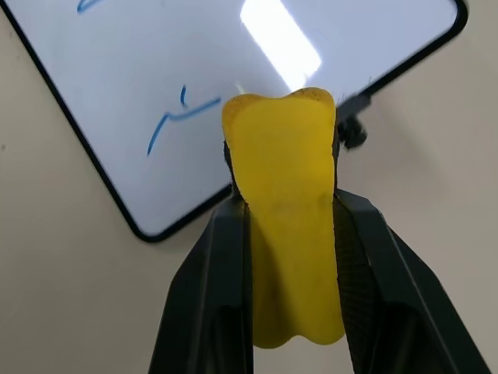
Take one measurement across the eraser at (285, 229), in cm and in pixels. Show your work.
True size ≈ 6.1 cm
Edges: (277, 97), (293, 337)
Size in pixels = √((293 - 277)² + (337 - 97)²) = 241 px
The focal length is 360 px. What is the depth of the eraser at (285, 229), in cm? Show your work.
Distance from the camera = focal length · true size / size in pixels = 360 · 6.1 / 241 = 9.1 cm
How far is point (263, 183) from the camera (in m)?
0.093
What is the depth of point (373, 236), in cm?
7.2
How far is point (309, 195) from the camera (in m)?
0.091
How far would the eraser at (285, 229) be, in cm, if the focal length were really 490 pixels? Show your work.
Distance from the camera = focal length · true size / size in pixels = 490 · 6.1 / 241 = 12.4 cm
